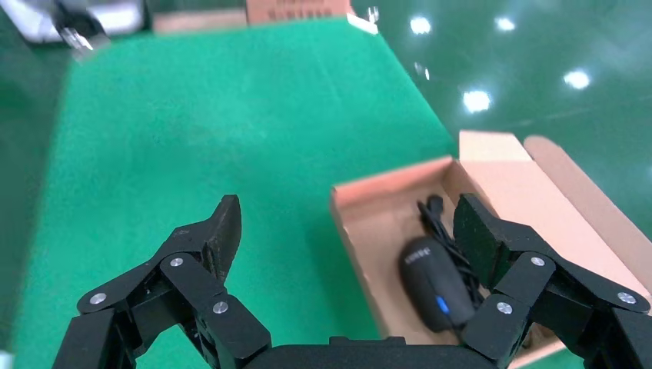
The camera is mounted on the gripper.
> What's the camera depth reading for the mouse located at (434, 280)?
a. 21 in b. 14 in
b
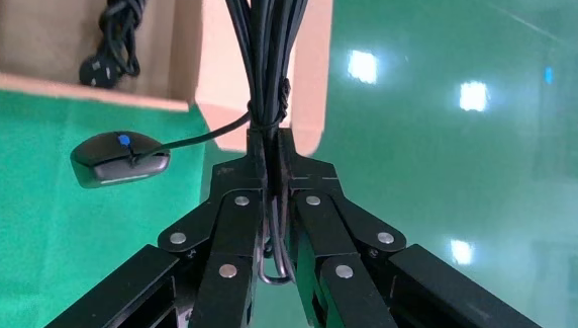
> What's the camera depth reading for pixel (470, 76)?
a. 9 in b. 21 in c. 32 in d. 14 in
c
